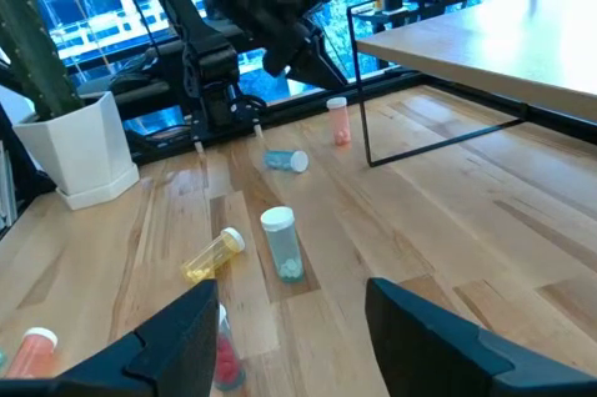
Prompt: What would you say the width of the white planter is?
A. 28.0 cm
B. 12.4 cm
C. 8.3 cm
D. 18.6 cm
Response: B

